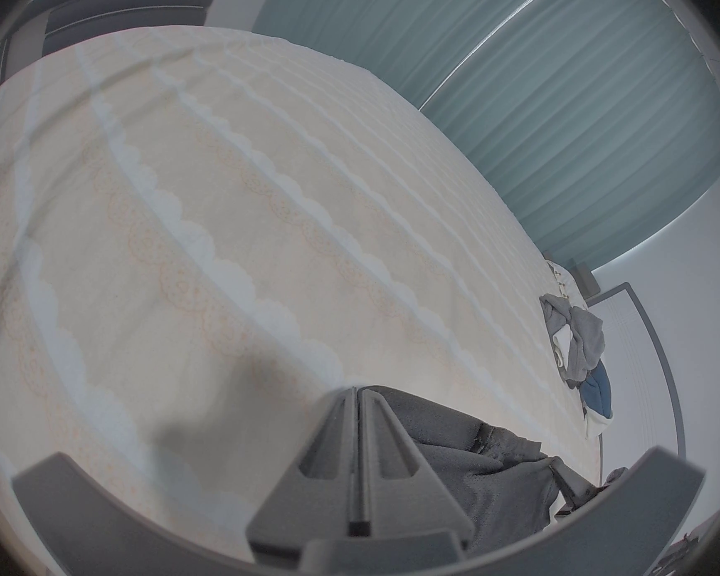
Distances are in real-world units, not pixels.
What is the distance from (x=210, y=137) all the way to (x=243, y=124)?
3.9cm

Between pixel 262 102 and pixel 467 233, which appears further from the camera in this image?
pixel 467 233

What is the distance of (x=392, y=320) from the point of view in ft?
0.45

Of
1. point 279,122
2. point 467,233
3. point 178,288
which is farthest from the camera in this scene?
point 467,233

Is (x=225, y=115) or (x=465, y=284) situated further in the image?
(x=465, y=284)

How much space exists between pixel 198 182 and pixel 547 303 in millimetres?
676

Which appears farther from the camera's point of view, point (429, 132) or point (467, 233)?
point (429, 132)

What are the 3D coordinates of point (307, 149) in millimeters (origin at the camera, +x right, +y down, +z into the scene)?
(-47, -124, 171)

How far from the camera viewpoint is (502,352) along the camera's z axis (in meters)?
0.21

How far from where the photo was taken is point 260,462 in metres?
0.07

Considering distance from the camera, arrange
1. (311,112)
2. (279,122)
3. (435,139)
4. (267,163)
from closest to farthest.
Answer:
(267,163) → (279,122) → (311,112) → (435,139)

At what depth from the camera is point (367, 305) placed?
132mm

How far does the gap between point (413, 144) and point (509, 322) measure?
370 millimetres

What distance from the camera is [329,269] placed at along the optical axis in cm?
12.8

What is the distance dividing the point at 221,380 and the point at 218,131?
172 millimetres

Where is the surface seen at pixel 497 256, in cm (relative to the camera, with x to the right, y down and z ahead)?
(25.2, -5.7, 35.4)

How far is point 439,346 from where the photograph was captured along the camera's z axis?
15.4 centimetres

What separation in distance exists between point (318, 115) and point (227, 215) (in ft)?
0.68

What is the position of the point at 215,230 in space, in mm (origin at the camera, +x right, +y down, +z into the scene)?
(-75, -29, 96)

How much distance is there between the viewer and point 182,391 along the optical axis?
6.2cm

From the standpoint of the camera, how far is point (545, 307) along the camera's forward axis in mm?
439

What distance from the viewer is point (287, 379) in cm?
8.8

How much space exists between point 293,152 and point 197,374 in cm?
17.4
